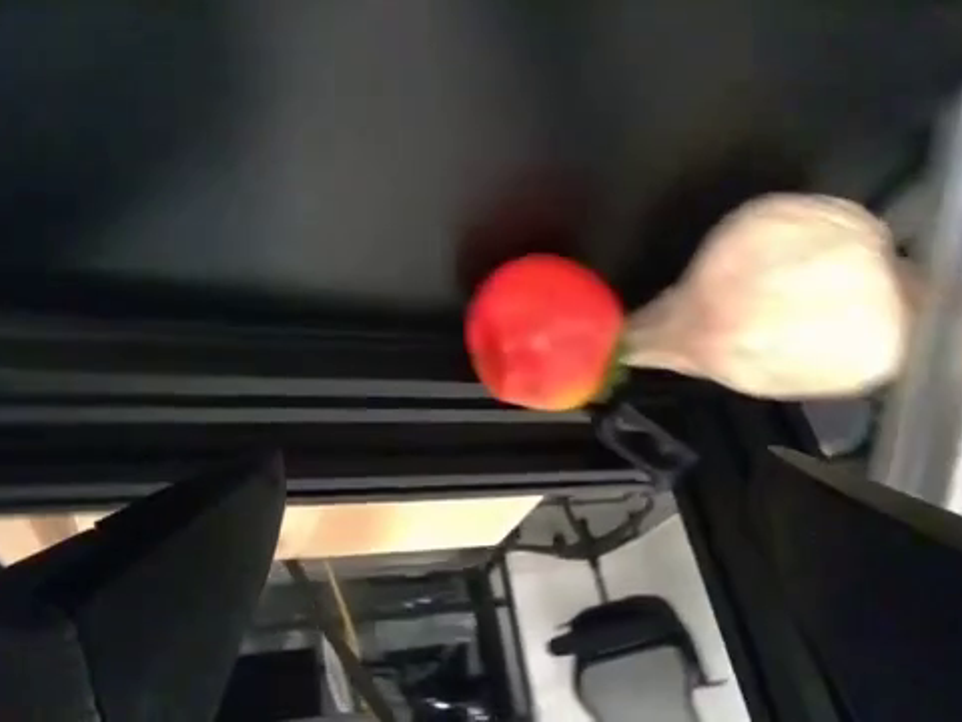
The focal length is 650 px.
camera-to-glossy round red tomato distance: 0.135 m
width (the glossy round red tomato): 0.033 m
